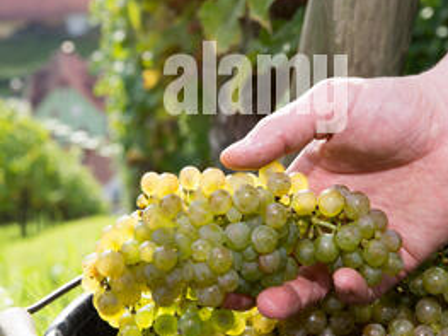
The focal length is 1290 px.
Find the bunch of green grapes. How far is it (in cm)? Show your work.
Pixel: (234, 237)
Opposite edges: (87, 258), (384, 220)
Apparent span = √((384 − 87)² + (258 − 220)²) = 299 px
Physical span ≈ 17.7 cm
Distance from the camera = focal length × physical span / apparent span = 1290 × 17.7 / 299 = 76.4 cm
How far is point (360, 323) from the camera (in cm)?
84.0
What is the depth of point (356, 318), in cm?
82.8
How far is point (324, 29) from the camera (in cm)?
103.6
